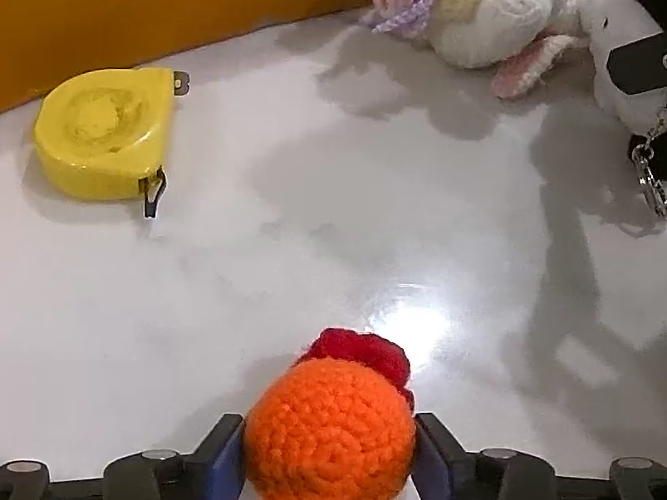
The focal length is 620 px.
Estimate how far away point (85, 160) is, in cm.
19.2
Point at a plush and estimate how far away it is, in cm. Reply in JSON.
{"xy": [666, 0], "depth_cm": 19.2}
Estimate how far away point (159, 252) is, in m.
0.202
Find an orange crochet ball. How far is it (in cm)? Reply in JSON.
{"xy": [330, 461], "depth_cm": 12.6}
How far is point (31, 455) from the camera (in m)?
0.161
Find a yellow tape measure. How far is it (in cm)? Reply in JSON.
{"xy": [105, 133], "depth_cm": 19.9}
